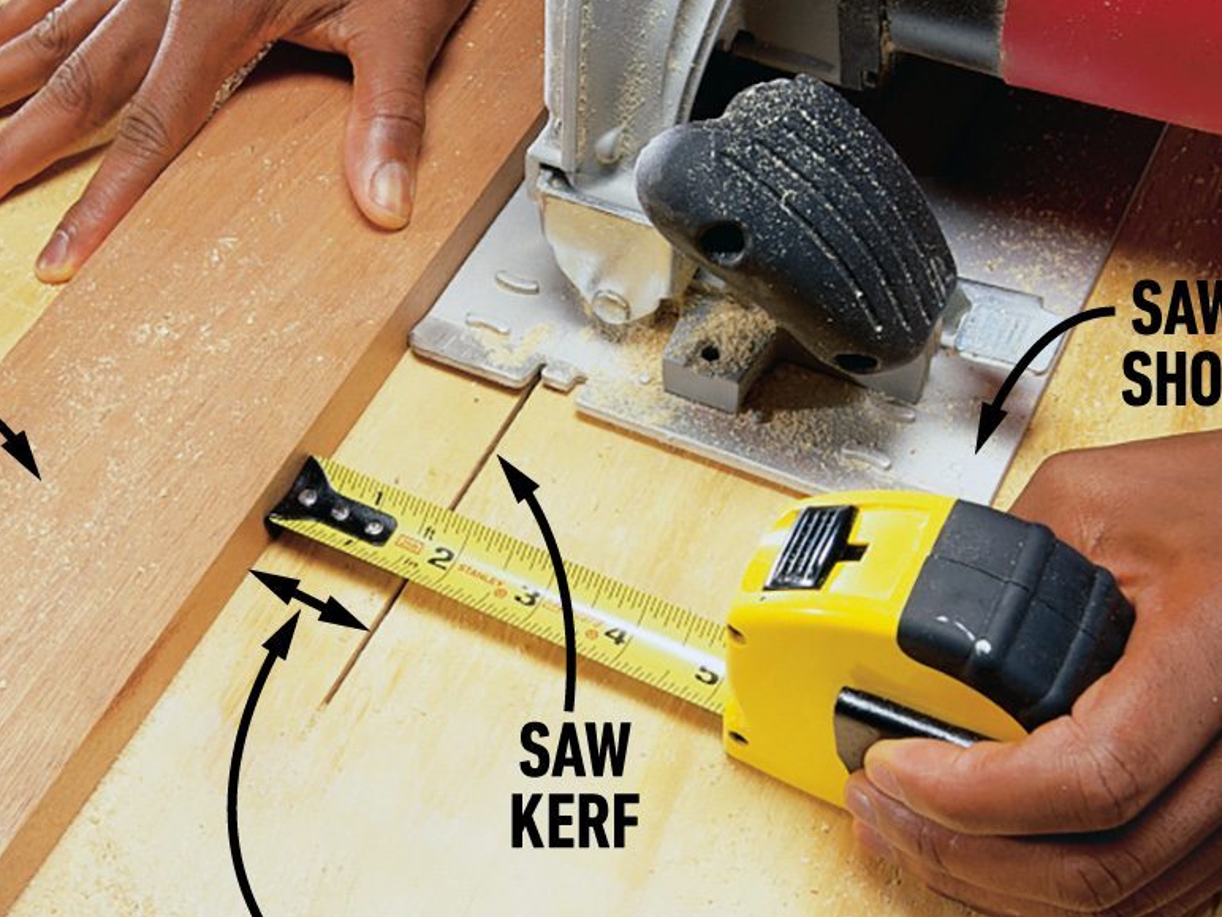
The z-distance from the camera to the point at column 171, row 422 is 0.76 m.
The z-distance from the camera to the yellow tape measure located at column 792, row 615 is 0.66 m.
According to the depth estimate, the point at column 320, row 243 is 0.79 m from the camera.
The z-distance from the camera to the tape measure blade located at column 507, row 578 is 0.73 m.
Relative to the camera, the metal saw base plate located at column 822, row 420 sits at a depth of 0.76 m.
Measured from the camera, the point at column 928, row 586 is 0.64 m away.
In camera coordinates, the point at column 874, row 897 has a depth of 0.69 m.
